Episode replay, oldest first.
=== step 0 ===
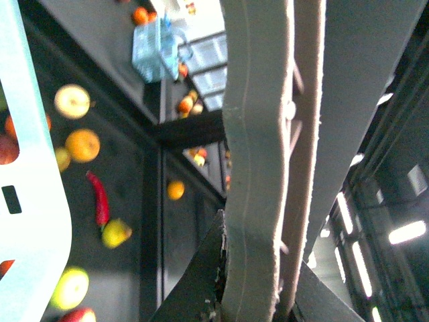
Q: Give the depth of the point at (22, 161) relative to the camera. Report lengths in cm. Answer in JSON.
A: {"estimate_cm": 21.5}
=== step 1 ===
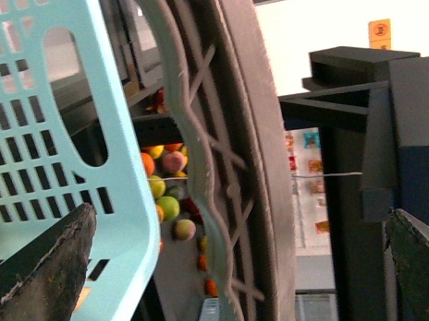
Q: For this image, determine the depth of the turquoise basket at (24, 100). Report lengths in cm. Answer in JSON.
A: {"estimate_cm": 27.8}
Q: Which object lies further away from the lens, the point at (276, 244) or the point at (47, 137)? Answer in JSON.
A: {"estimate": "point at (47, 137)"}
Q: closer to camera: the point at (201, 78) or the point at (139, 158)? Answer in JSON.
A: {"estimate": "point at (201, 78)"}
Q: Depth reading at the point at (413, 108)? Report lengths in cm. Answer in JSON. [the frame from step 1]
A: {"estimate_cm": 36.1}
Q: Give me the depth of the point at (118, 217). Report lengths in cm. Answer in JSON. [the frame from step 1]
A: {"estimate_cm": 30.8}
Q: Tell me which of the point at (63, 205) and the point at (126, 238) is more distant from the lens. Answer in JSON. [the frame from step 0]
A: {"estimate": "point at (126, 238)"}
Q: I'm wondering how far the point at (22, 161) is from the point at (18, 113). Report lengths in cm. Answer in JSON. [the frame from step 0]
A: {"estimate_cm": 3.9}
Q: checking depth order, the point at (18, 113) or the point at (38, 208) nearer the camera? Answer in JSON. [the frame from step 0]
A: {"estimate": "point at (18, 113)"}
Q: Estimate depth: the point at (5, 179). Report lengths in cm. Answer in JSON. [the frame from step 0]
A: {"estimate_cm": 21.4}
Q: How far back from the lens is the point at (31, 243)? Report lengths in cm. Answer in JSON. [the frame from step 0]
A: {"estimate_cm": 22.6}
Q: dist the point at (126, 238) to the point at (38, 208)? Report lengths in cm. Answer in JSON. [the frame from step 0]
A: {"estimate_cm": 57.6}
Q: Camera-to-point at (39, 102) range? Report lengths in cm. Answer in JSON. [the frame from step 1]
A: {"estimate_cm": 27.9}
